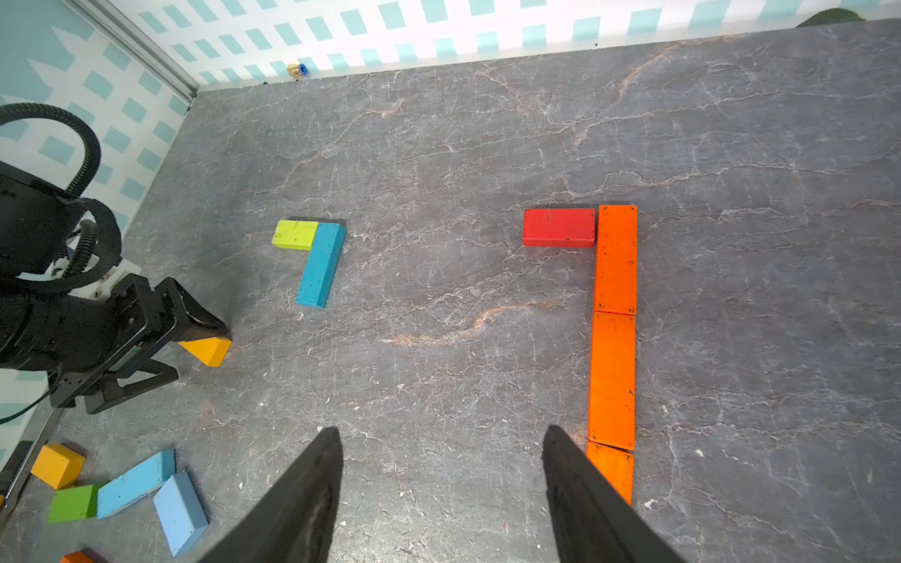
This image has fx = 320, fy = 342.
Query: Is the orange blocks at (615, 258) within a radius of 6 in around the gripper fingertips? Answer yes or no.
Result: no
